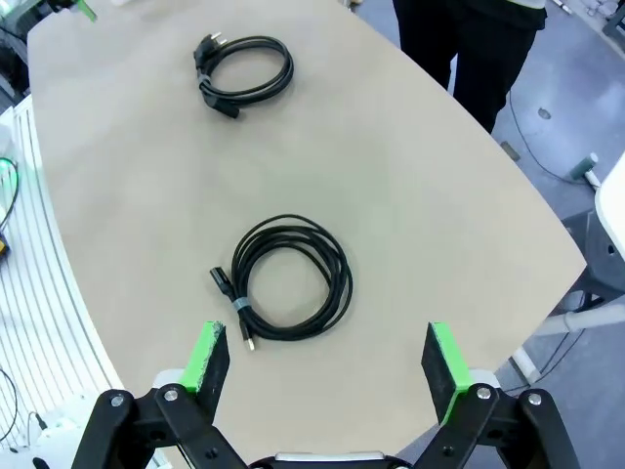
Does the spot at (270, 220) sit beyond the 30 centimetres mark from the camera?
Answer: Yes.
